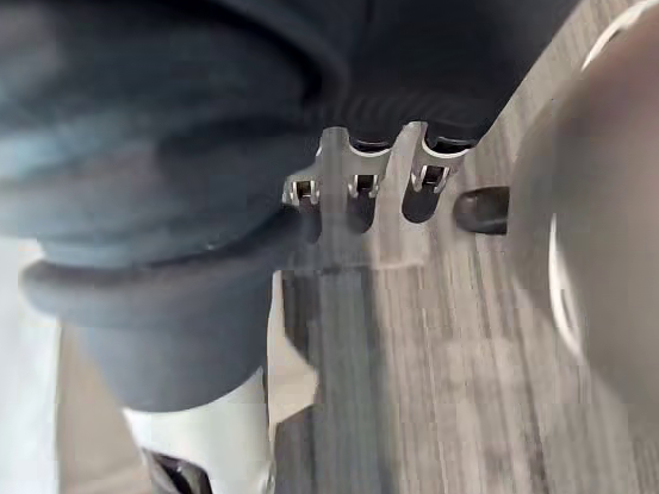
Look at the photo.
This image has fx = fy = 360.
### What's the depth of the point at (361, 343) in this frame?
Roughly 655 millimetres.

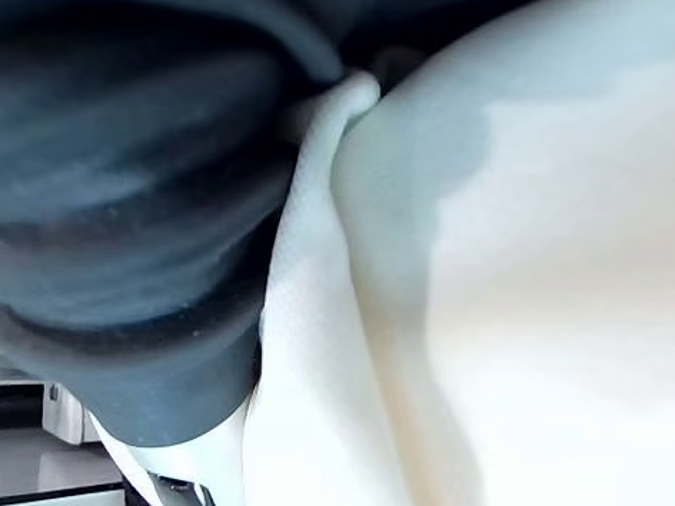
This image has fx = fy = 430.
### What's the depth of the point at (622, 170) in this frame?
Roughly 80 millimetres.

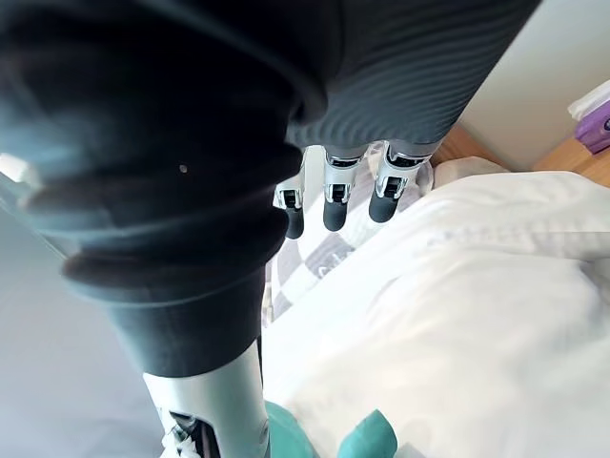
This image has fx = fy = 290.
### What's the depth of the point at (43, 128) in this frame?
Roughly 46 millimetres.

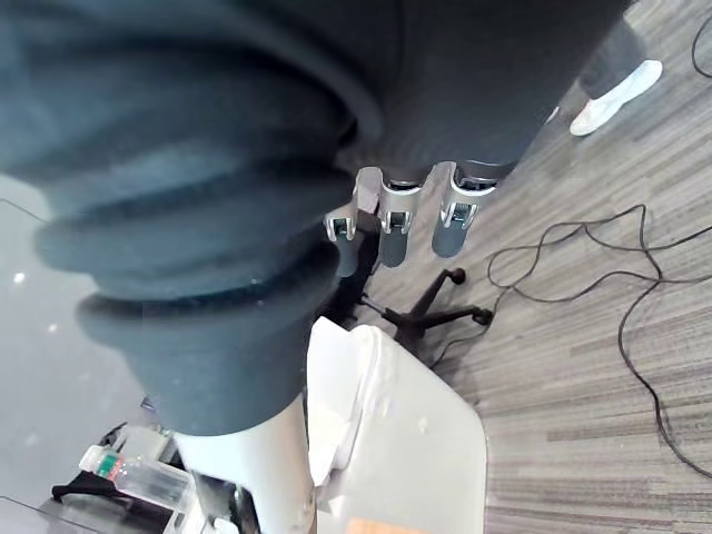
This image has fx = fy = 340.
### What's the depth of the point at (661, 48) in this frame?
Roughly 930 millimetres.

